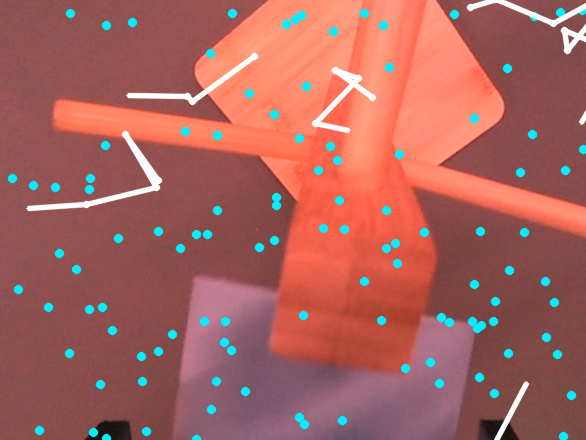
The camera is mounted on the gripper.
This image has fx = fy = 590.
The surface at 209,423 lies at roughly 12.6 cm from the camera.
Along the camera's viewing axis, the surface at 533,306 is 46.3 cm out.
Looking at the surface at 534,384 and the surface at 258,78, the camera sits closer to the surface at 258,78.
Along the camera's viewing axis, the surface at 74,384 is 51.2 cm out.
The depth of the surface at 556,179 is 43.1 cm.
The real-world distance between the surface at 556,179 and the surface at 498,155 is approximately 4.9 cm.
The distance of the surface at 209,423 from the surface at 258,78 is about 32.0 cm.
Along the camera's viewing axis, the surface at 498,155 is 42.9 cm out.
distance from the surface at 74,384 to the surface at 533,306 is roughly 39.0 cm
